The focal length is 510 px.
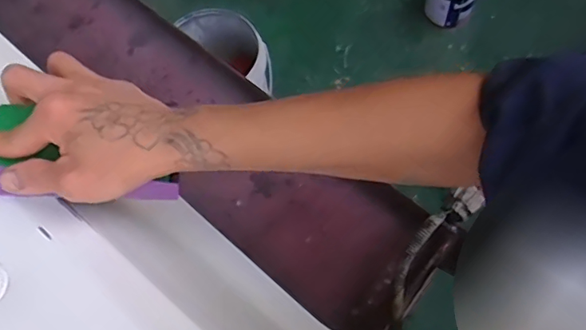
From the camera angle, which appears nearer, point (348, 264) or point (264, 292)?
point (264, 292)

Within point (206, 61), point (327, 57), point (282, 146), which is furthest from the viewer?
point (327, 57)

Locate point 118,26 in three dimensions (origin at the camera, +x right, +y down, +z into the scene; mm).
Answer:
(-247, -196, 720)

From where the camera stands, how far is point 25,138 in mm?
348

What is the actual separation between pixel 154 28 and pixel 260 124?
440 millimetres

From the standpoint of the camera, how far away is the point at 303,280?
22.30 inches

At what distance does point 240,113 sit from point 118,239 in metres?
0.133

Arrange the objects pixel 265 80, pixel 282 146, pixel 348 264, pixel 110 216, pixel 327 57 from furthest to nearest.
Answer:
pixel 327 57
pixel 265 80
pixel 348 264
pixel 110 216
pixel 282 146

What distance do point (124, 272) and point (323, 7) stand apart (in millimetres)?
1461

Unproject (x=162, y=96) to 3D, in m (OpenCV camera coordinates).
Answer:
(-0.174, -0.092, 0.679)

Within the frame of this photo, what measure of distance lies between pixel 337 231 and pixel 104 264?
11.33 inches

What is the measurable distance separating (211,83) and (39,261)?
36.2 centimetres

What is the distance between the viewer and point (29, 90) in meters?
0.357

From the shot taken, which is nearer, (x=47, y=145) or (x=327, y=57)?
(x=47, y=145)

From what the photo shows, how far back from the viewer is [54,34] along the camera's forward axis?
2.429 feet

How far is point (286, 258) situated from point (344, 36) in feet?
4.066

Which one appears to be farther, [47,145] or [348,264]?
[348,264]

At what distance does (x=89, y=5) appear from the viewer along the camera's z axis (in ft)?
2.404

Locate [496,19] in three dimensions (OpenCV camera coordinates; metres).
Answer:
(0.673, -0.481, 1.654)

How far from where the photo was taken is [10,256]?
0.355m

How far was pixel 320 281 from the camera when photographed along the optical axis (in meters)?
0.564

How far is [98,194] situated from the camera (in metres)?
0.337

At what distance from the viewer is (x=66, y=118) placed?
1.076 feet
